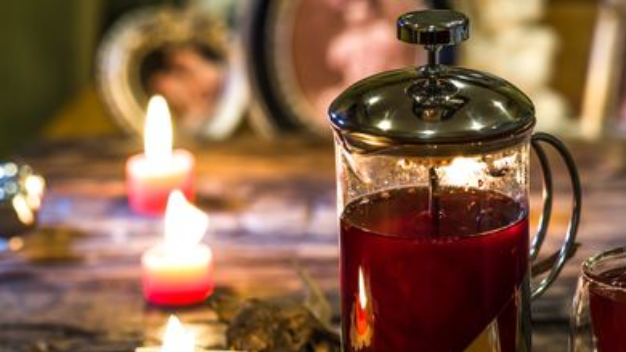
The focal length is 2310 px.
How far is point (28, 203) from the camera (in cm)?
139.9
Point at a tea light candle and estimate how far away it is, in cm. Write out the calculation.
Pixel: (158, 164)
Opposite edges: (154, 214), (162, 98)
Size in the image = sqrt((162 - 154)**2 + (214 - 98)**2) = 116 px
Physical size ~ 7.2 cm
Distance from the camera = focal length * physical size / size in the image = 2310 * 7.2 / 116 = 143.4 cm
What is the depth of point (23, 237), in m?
1.400
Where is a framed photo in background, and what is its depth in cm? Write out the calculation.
Pixel: (174, 71)
Opposite edges: (101, 44), (246, 98)
Size in the image = sqrt((246 - 101)**2 + (98 - 44)**2) = 155 px
Physical size ~ 13.5 cm
Distance from the camera = focal length * physical size / size in the image = 2310 * 13.5 / 155 = 201.2 cm
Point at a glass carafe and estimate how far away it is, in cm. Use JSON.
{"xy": [439, 275], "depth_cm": 96.7}
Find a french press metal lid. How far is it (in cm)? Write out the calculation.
Pixel: (432, 98)
Opposite edges: (334, 100), (527, 97)
Size in the image = sqrt((527 - 334)**2 + (100 - 97)**2) = 193 px
Physical size ~ 8.1 cm
Distance from the camera = focal length * physical size / size in the image = 2310 * 8.1 / 193 = 96.9 cm
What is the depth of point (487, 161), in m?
0.987
